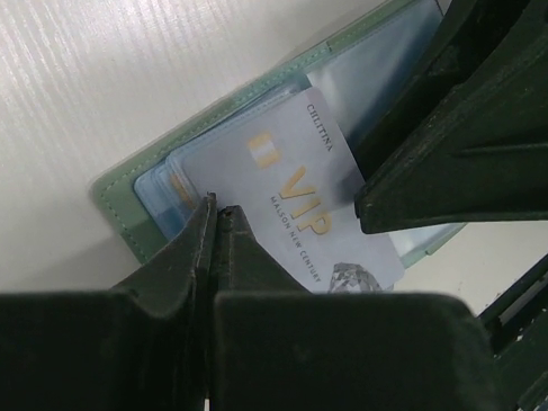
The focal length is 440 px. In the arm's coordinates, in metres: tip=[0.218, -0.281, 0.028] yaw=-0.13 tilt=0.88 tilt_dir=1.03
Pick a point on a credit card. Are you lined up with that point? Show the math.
Credit card: at (285, 166)
Where the gripper would land if lowered straight down: (209, 208)
Offset right in the picture: about 0.024 m
Offset up in the picture: about 0.015 m
Picture right, in the arm's axes = (cos(yaw), sin(yaw)) = (cos(-0.13), sin(-0.13)) = (0.992, -0.130)
Picture up, in the arm's axes = (-sin(yaw), cos(yaw)) = (0.130, 0.992)
Move = offset right * picture right + offset up * picture up = 0.024 * (0.992, -0.130) + 0.015 * (0.130, 0.992) = (0.026, 0.012) m
New position = tip + move = (0.218, -0.281) + (0.026, 0.012) = (0.244, -0.269) m
Length of the move = sqrt(0.026^2 + 0.012^2) = 0.029 m
Lined up (within 0.02 m)? 0.029 >= 0.02, so no
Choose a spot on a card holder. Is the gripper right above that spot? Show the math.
Card holder: at (362, 64)
Where the gripper would land if lowered straight down: (209, 208)
Offset right in the picture: about 0.062 m
Offset up in the picture: about 0.053 m
Picture right, in the arm's axes = (cos(yaw), sin(yaw)) = (cos(-0.13), sin(-0.13)) = (0.992, -0.130)
Picture up, in the arm's axes = (-sin(yaw), cos(yaw)) = (0.130, 0.992)
Move = offset right * picture right + offset up * picture up = 0.062 * (0.992, -0.130) + 0.053 * (0.130, 0.992) = (0.068, 0.045) m
New position = tip + move = (0.218, -0.281) + (0.068, 0.045) = (0.286, -0.236) m
Length of the move = sqrt(0.068^2 + 0.045^2) = 0.082 m
Lined up (within 0.02 m)? 0.082 >= 0.02, so no
